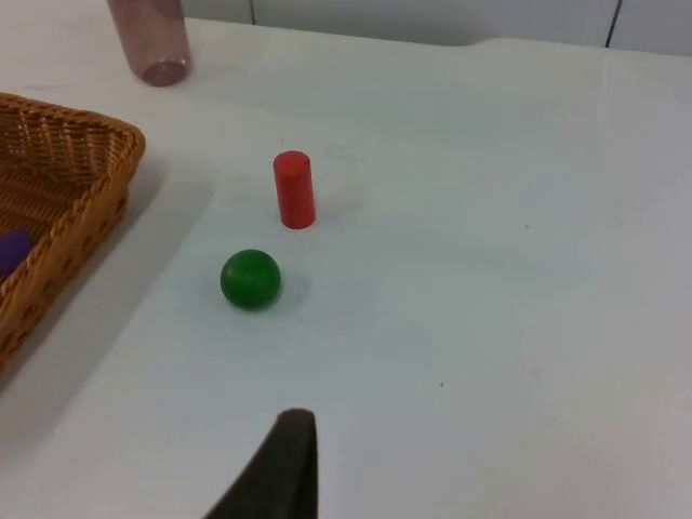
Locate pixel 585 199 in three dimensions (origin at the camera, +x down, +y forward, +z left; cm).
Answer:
(-6.6, 55.9, -20.3)

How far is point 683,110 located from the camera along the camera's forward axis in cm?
63.4

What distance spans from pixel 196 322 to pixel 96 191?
0.123 metres

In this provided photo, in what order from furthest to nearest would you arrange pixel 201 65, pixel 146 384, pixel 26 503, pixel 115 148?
pixel 201 65 > pixel 115 148 > pixel 146 384 > pixel 26 503

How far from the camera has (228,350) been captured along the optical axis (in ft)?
1.543

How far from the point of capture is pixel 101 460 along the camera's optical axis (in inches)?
16.54

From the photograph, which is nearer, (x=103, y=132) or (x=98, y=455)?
(x=98, y=455)

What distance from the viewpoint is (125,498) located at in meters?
0.403

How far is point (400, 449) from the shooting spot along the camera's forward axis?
1.369 feet

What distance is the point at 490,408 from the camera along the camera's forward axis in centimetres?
43.4

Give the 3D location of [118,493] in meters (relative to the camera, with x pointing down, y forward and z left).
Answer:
(0.132, 0.406, 0.138)

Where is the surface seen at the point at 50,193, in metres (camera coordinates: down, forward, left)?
(-0.074, 0.576, 0.255)

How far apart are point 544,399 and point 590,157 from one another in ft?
0.857

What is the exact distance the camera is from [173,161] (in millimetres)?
610

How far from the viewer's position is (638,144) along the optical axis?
23.77 inches

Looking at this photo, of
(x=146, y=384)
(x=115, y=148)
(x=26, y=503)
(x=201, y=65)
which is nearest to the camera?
(x=26, y=503)

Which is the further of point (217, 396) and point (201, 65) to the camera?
point (201, 65)

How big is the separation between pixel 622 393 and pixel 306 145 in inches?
13.70

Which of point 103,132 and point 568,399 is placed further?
point 103,132

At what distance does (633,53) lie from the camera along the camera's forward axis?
700 mm

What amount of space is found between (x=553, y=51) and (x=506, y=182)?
0.220 m

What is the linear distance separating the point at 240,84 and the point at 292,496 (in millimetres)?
652

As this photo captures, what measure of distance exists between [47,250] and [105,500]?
0.173 meters
